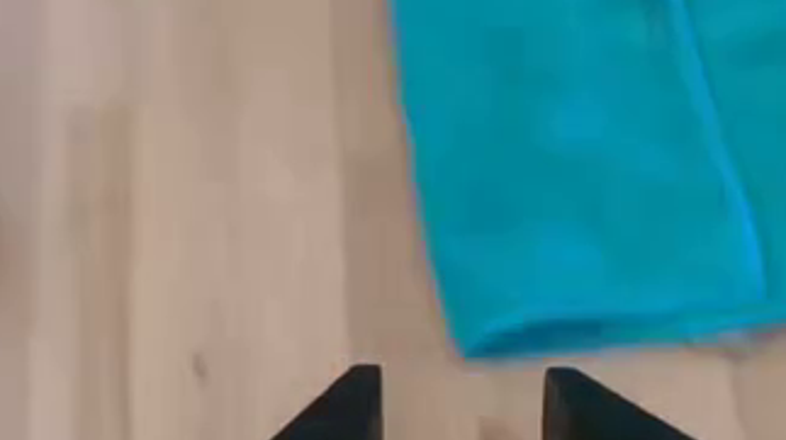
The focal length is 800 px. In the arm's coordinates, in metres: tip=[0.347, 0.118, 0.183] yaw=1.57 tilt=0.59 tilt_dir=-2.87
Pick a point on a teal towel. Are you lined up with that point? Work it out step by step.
Teal towel: pixel (646, 220)
Spot straight below the gripper: (529, 423)
Offset right in the image ≈ 0.046 m
Offset up in the image ≈ 0.077 m
Image right, in the arm's axes = (cos(yaw), sin(yaw)) = (cos(1.57), sin(1.57)) = (0.001, 1.000)
Image up, in the arm's axes = (-sin(yaw), cos(yaw)) = (-1.000, 0.001)
Move = offset right * image right + offset up * image up = 0.046 * (0.001, 1.000) + 0.077 * (-1.000, 0.001) = (-0.077, 0.046) m
Target = tip + move = (0.347, 0.118) + (-0.077, 0.046) = (0.270, 0.164) m
Length of the move = sqrt((-0.077)^2 + 0.046^2) = 0.090 m
Lined up (within 0.02 m)? 0.090 >= 0.02, so no
